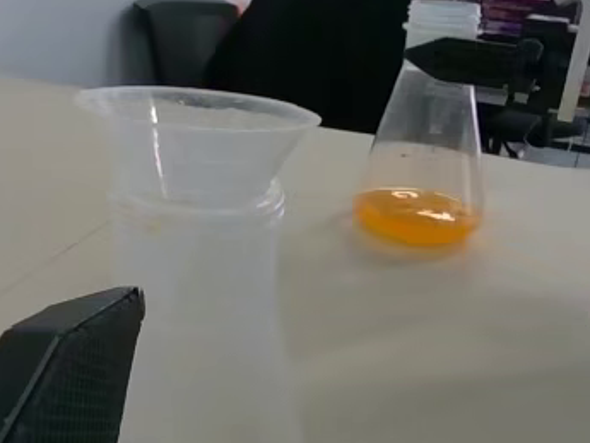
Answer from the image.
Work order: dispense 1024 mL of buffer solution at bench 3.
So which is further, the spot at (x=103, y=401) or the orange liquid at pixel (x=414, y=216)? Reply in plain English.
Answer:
The orange liquid at pixel (x=414, y=216) is farther.
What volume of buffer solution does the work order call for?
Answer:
The work order calls for 1024 mL of buffer solution.
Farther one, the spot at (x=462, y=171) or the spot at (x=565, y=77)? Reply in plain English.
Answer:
It's the spot at (x=462, y=171).
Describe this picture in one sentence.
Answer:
A translucent container with a wide flared top stands on a pale table, with a conical flask of orange liquid behind it and black gripper parts at the edges.
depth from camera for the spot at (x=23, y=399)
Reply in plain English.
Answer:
Depth: 63 mm.
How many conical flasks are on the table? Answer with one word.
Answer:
One
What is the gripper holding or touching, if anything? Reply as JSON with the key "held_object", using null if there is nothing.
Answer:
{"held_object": null}
